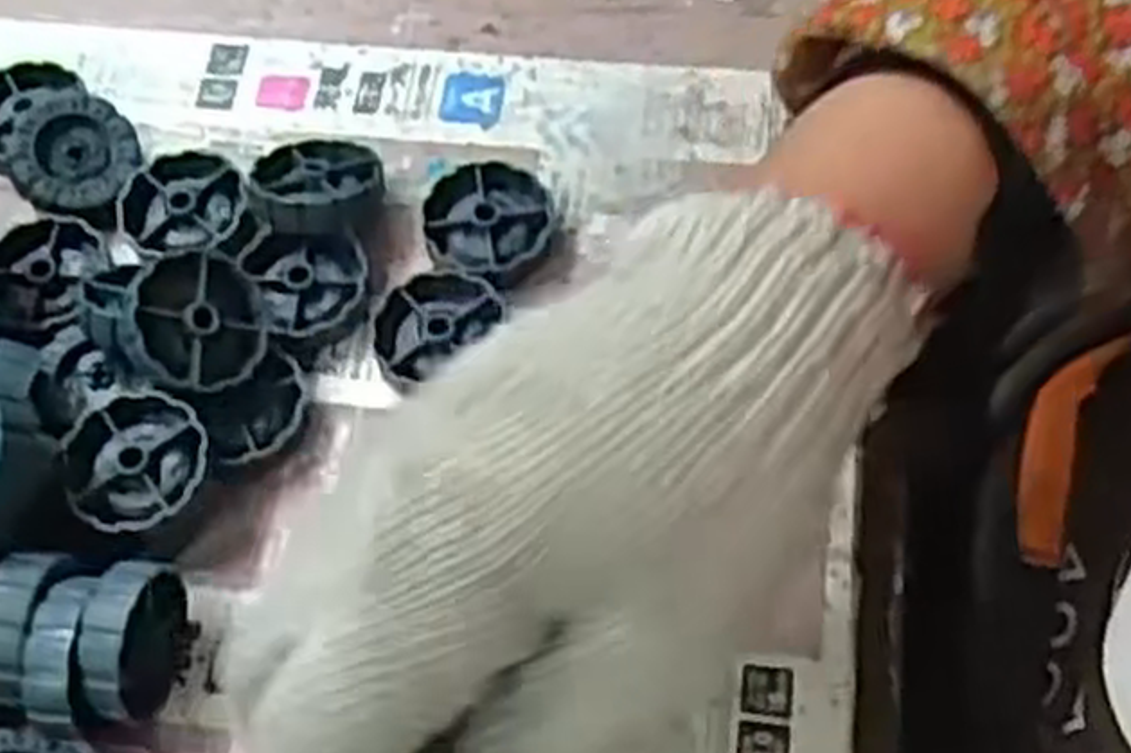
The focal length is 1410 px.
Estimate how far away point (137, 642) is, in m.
0.346
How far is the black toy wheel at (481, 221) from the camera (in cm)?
42.0
